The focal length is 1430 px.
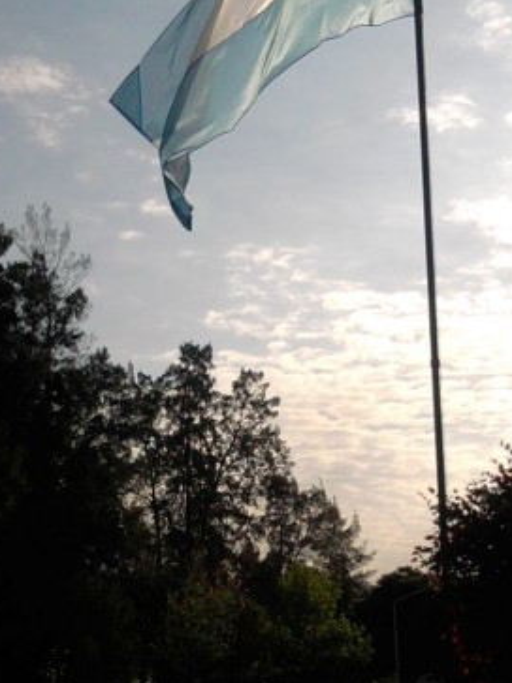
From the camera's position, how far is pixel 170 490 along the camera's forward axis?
76678 mm

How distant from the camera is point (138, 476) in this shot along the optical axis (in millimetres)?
71137

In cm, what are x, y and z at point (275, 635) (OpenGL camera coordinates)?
(106, -1565, -7517)

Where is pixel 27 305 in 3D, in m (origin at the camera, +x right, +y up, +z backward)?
(-9.35, 1.44, -58.68)

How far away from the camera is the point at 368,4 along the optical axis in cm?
1439

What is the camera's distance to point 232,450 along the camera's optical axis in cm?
7728

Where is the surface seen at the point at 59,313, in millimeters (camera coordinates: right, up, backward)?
(-8176, 1149, -59668)

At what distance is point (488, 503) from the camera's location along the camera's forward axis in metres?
20.1

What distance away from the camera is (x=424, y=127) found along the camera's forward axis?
1409 centimetres

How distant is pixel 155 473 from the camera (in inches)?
2985

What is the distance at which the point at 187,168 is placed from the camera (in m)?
14.4

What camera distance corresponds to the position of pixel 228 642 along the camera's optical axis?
7185cm
